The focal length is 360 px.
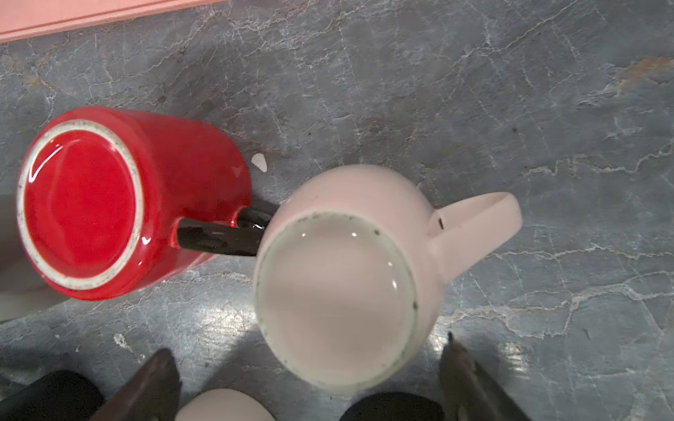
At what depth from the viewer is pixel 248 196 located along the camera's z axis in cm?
22.1

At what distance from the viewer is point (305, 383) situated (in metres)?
0.232

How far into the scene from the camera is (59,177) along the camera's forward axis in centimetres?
15.2

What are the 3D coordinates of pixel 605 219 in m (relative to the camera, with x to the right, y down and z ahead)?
(0.133, 0.003, 0.194)

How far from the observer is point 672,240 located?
0.190m

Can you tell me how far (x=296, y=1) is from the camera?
8.14 inches

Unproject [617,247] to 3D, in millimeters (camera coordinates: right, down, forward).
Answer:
(138, 16, 194)

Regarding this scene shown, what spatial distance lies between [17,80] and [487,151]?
337mm

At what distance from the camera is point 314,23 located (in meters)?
0.207

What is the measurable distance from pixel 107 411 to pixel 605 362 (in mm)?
222

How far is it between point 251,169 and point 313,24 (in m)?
0.092

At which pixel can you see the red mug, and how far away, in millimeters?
[81,207], 155 millimeters

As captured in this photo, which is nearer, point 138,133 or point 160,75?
point 138,133

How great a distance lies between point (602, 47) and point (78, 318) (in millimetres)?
364

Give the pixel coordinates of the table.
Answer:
[556,80]

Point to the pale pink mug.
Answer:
[334, 294]

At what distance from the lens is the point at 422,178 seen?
0.676ft

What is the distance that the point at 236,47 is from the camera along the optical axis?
0.710ft

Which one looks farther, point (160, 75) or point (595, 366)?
point (160, 75)

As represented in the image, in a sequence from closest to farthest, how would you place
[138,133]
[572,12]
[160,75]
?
[138,133], [572,12], [160,75]
